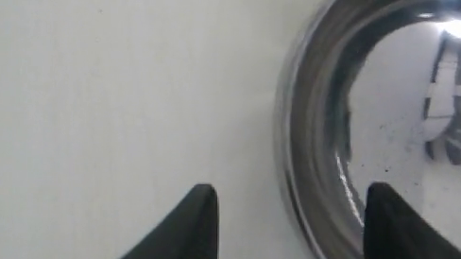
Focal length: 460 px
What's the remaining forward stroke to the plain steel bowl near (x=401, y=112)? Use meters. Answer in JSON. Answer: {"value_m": 0.098}
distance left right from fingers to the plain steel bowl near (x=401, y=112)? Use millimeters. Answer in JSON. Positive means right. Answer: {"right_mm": 49}
